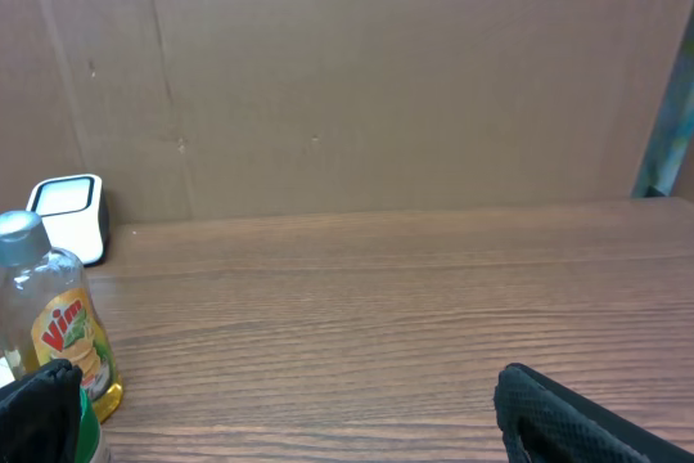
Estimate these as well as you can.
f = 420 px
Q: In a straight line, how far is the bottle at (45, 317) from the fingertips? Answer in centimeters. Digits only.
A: 23.2
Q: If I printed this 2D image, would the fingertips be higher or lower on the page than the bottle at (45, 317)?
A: lower
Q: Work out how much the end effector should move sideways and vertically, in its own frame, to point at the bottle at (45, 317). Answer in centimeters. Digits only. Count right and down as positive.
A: -16.0, 8.8
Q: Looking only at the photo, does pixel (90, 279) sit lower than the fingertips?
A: no
